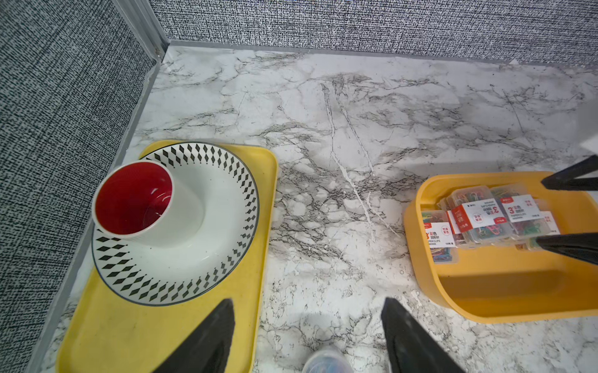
[request] If the image gets a direction arrow showing which way the red-lined cup at [146, 209] must move to reach the gripper, does it point right or left?
(a) left (b) right
[reply] b
[request] If a wipe transition reveals the image starting from the right edge, is the gripper revealed before or after the red-lined cup at [146, 209]?
(a) before (b) after
[reply] a
